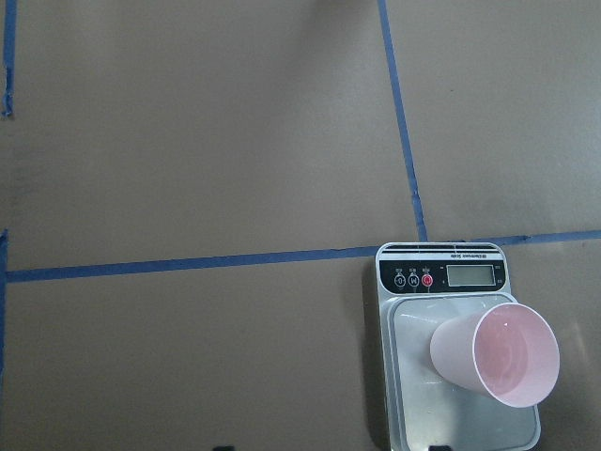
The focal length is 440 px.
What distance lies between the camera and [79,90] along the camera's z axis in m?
0.419

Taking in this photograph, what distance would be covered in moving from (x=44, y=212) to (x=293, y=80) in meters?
0.279

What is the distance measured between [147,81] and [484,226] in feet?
1.280

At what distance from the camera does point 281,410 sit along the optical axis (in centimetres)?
39.6

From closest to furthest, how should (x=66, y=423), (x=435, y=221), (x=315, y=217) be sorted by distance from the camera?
1. (x=66, y=423)
2. (x=315, y=217)
3. (x=435, y=221)

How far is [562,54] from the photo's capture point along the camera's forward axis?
1.896ft

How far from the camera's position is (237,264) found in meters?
0.417

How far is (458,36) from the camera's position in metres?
0.543

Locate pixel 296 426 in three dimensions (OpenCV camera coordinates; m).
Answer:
(-0.004, 0.179, 0.396)

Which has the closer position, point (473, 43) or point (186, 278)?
point (186, 278)

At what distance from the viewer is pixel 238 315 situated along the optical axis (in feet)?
1.333

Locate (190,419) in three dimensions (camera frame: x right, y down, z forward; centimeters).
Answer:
(-9.6, 16.6, 37.8)

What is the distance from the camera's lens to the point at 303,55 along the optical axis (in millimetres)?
485

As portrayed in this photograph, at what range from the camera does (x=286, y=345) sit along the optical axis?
0.410 meters

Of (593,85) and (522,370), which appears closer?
(522,370)

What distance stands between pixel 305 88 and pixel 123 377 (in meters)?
0.337

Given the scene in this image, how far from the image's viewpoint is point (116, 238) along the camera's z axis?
0.397m

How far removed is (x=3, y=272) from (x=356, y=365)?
32.5 centimetres

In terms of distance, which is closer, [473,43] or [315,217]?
[315,217]

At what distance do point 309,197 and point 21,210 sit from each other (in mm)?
264

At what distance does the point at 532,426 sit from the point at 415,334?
0.485 ft

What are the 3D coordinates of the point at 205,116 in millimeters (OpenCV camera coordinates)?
(-97, -113, 443)

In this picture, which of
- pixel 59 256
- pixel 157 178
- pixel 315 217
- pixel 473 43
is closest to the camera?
pixel 59 256
